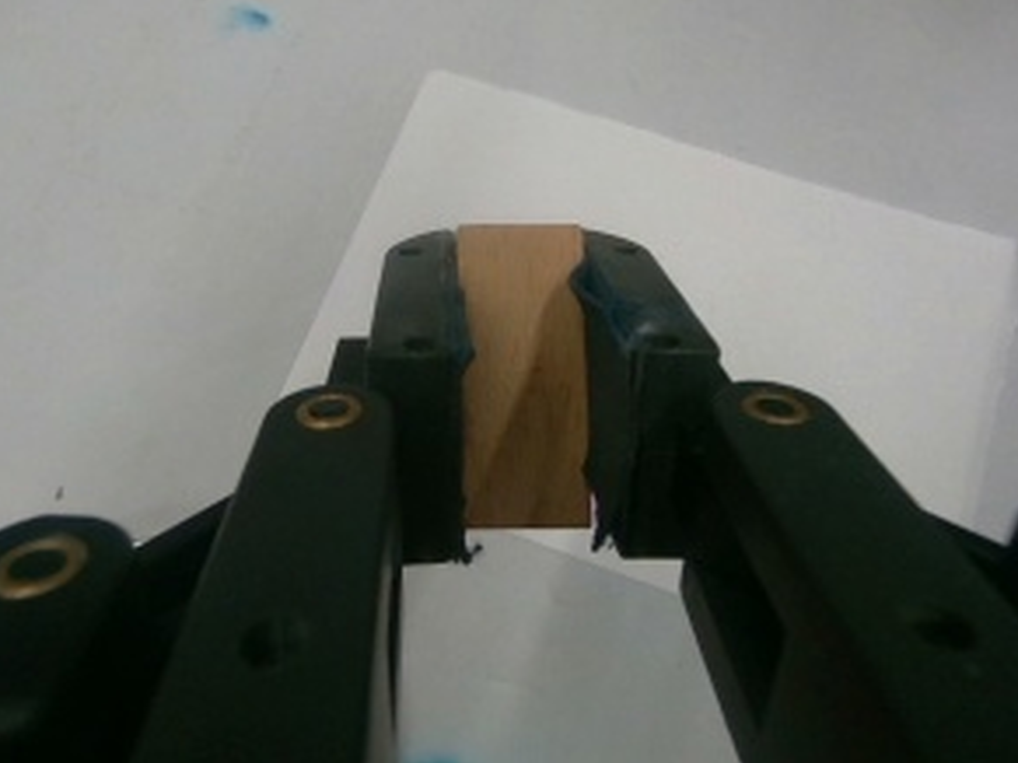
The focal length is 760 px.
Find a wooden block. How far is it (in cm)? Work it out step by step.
Pixel: (515, 260)
Opposite edges: (520, 224), (528, 525)
Apparent span = √((528 − 520)² + (525 − 224)²) = 301 px
True span ≈ 4.0 cm
Distance from the camera = focal length × true span ÷ apparent span = 760 × 4.0 ÷ 301 = 10.1 cm
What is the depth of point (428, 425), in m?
0.08
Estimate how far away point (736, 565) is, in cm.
7.7
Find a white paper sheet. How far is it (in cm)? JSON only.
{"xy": [851, 295], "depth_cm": 17.7}
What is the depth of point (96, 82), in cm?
19.9
